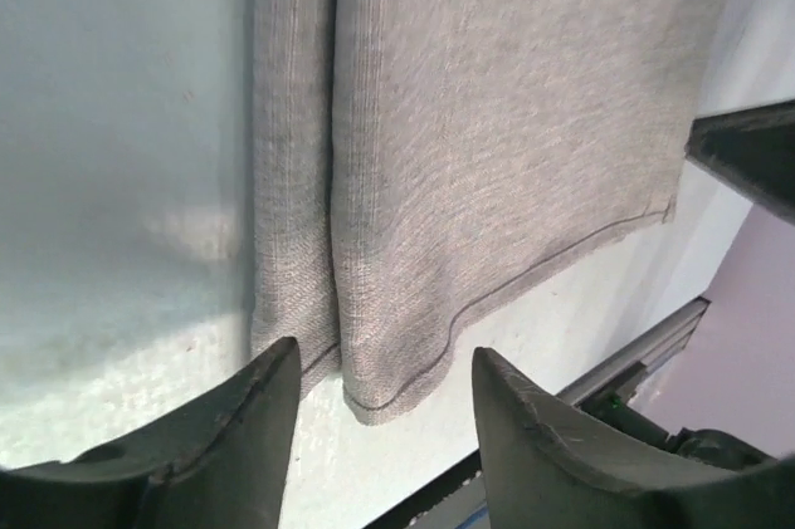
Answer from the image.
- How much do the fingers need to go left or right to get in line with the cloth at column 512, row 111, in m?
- 0.046 m right.
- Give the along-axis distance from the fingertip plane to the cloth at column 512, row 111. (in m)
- 0.096 m.
